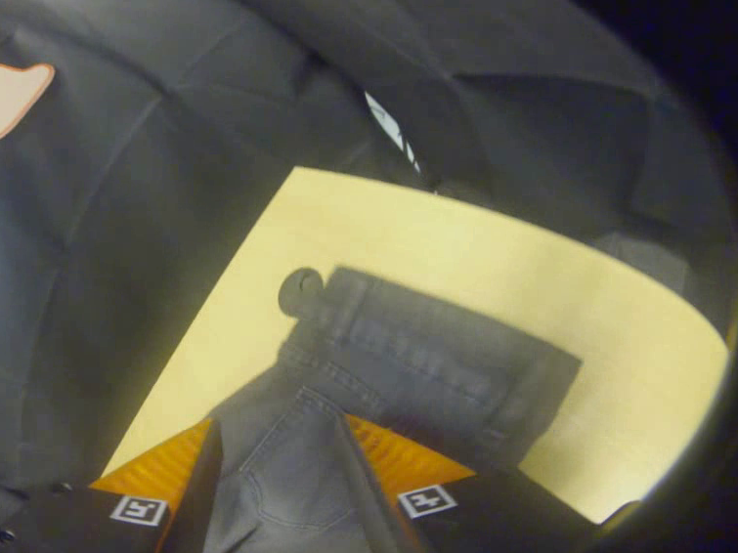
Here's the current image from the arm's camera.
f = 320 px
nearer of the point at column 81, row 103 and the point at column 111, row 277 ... The point at column 81, row 103.
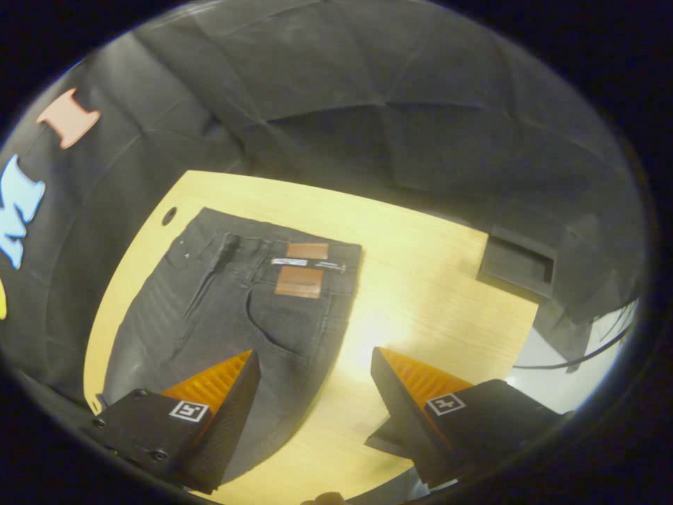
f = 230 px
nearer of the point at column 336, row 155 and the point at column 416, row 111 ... The point at column 416, row 111.
